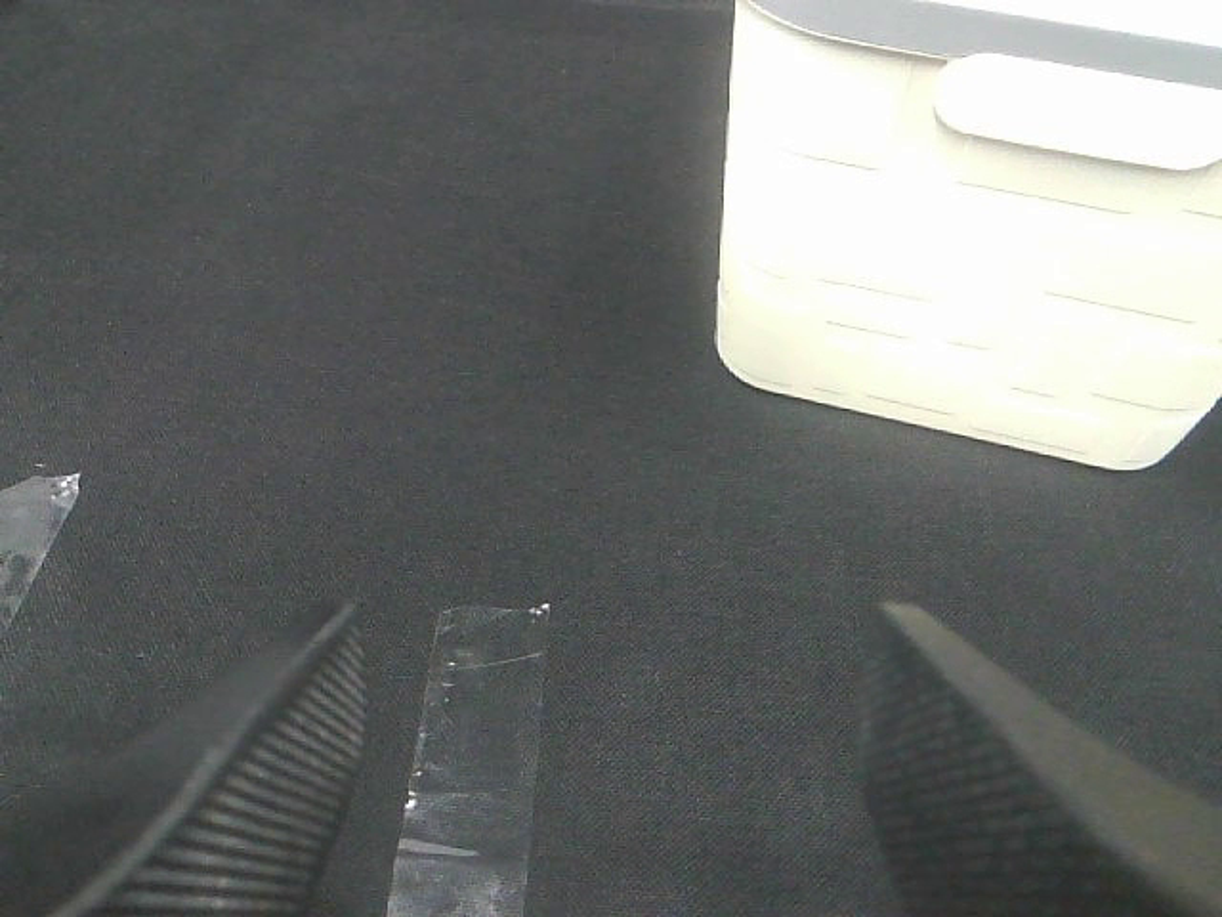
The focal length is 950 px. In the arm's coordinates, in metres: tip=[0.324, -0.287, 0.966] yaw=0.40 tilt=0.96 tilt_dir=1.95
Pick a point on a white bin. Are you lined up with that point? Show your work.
White bin: at (974, 230)
Spot straight below the gripper: below the image
Offset right in the image ≈ 0.138 m
Offset up in the image ≈ 0.206 m
Image right, in the arm's axes = (cos(yaw), sin(yaw)) = (cos(0.40), sin(0.40)) = (0.921, 0.389)
Image up, in the arm's axes = (-sin(yaw), cos(yaw)) = (-0.389, 0.921)
Move = offset right × image right + offset up × image up = 0.138 × (0.921, 0.389) + 0.206 × (-0.389, 0.921) = (0.047, 0.243) m
Goal = tip + move = (0.324, -0.287) + (0.047, 0.243) = (0.371, -0.044) m
Length of the move = √(0.047² + 0.243²) = 0.248 m
Lined up (within 0.02 m)? 0.248 ≥ 0.02, so no
